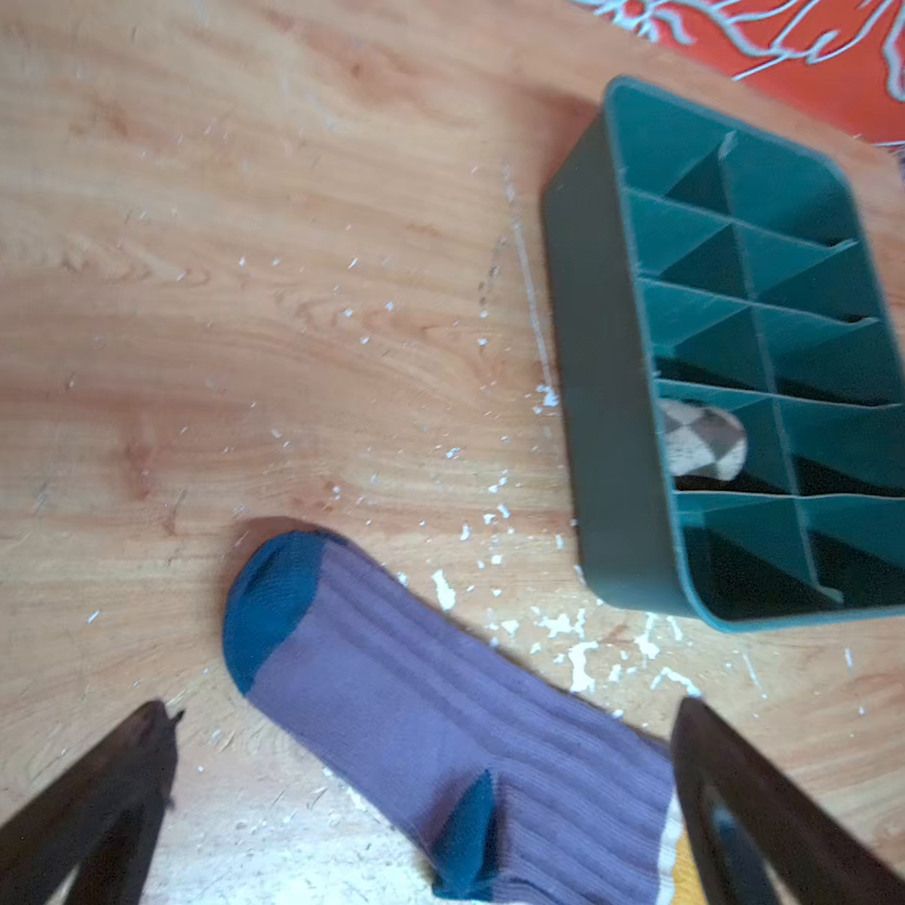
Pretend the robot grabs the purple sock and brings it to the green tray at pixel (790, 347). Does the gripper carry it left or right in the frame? Right.
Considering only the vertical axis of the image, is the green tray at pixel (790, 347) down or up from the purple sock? Up.
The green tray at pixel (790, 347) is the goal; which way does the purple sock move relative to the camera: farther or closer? Farther.
